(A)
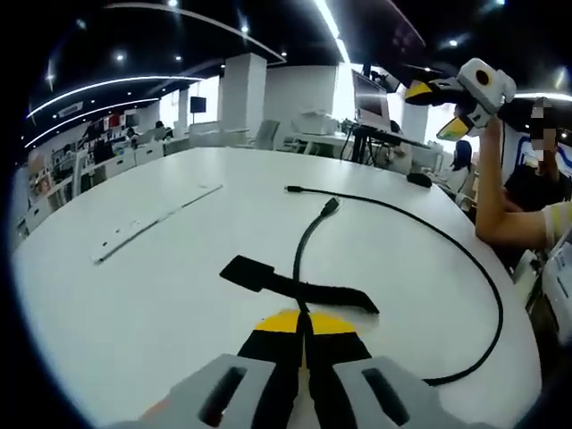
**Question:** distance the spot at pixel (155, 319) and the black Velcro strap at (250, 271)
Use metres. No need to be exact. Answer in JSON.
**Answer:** {"estimate_m": 0.11}

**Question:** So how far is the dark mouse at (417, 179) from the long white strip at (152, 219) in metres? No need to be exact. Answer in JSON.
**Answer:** {"estimate_m": 0.70}

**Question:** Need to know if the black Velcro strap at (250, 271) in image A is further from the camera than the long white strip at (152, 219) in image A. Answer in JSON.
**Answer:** {"estimate": false}

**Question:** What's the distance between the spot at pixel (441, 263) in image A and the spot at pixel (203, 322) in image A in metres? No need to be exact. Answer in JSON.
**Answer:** {"estimate_m": 0.27}

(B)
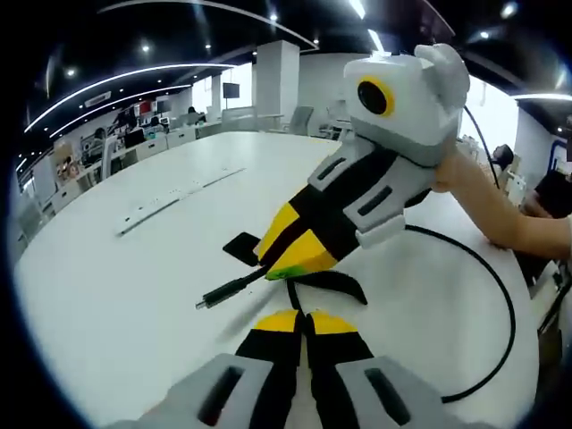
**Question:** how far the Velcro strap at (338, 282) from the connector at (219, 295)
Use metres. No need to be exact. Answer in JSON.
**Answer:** {"estimate_m": 0.09}

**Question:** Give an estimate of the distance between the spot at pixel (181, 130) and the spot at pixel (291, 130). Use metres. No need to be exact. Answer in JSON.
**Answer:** {"estimate_m": 1.42}

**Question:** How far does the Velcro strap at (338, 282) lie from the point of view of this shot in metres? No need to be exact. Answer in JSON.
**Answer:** {"estimate_m": 0.15}

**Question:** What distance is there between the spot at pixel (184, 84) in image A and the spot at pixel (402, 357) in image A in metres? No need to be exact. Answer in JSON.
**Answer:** {"estimate_m": 7.11}

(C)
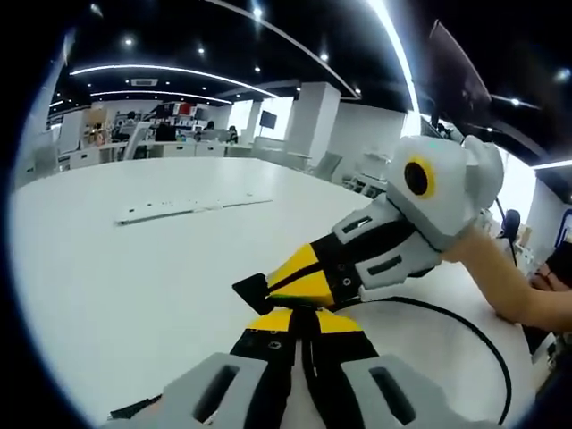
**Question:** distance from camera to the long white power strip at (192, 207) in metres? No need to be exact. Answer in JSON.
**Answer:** {"estimate_m": 0.26}

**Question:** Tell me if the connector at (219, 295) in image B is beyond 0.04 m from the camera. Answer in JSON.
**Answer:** {"estimate": true}

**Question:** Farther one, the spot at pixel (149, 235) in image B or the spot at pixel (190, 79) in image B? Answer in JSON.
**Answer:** {"estimate": "spot at pixel (190, 79) in image B"}

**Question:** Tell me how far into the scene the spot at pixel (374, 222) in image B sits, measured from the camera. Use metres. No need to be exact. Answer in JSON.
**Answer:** {"estimate_m": 0.10}

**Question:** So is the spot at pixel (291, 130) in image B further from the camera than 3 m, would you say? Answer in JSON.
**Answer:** {"estimate": false}

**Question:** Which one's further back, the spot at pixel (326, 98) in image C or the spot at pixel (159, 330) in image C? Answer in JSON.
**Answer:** {"estimate": "spot at pixel (326, 98) in image C"}

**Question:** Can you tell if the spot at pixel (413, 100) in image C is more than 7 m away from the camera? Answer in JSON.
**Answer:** {"estimate": false}

